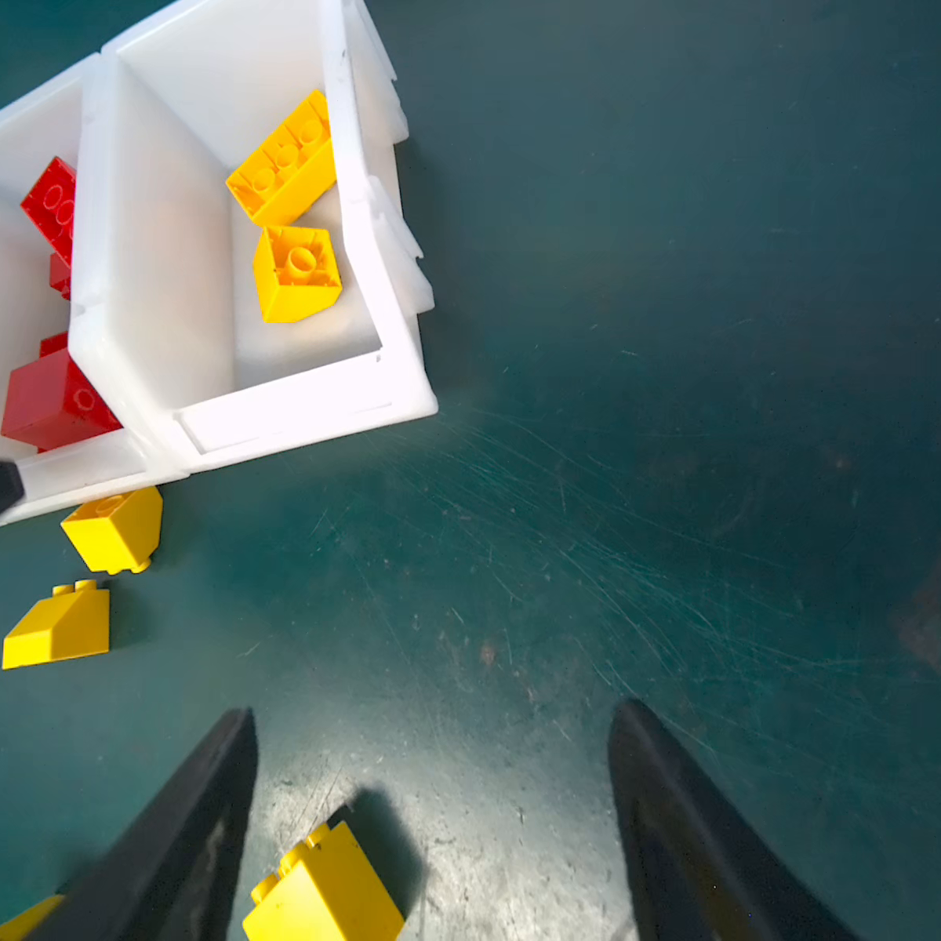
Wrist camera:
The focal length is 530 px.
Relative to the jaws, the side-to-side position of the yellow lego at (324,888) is 3 cm to the left.
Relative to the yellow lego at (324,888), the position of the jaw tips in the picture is higher.
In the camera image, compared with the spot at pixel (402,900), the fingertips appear higher.
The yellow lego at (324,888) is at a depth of 18 cm.
